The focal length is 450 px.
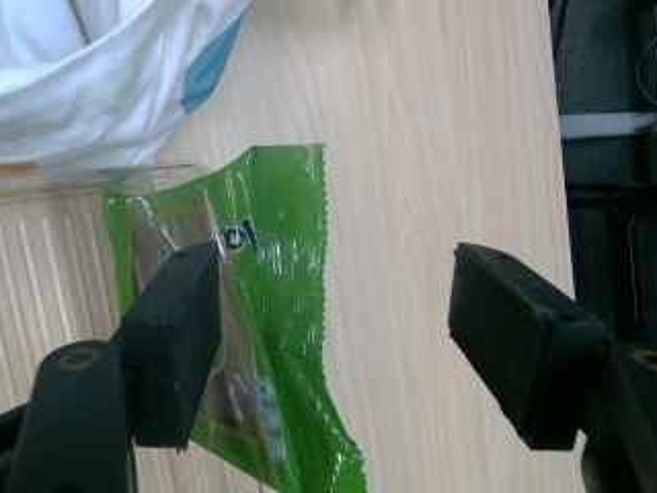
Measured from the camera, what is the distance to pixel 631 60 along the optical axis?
145.0 centimetres

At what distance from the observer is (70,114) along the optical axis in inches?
5.53

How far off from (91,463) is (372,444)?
30.0 centimetres

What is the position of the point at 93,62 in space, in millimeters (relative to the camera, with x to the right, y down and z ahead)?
(-73, -57, 132)

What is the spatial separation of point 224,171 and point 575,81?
1.496 meters

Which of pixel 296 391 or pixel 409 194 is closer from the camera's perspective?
pixel 296 391

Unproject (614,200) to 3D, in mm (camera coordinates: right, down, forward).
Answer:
(536, -87, 875)

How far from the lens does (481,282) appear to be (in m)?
0.092

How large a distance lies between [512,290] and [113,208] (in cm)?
20.1

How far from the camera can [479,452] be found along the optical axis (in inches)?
14.42

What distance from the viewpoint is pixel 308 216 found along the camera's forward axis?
13.4 centimetres

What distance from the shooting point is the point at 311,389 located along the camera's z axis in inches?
5.24

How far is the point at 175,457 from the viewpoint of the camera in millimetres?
254

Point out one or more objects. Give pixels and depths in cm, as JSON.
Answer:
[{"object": "packet", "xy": [274, 268], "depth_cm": 13.3}]

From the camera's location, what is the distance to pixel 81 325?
0.746ft

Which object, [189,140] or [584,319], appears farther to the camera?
[189,140]

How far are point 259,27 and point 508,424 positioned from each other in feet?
1.165

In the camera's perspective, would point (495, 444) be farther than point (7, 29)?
Yes
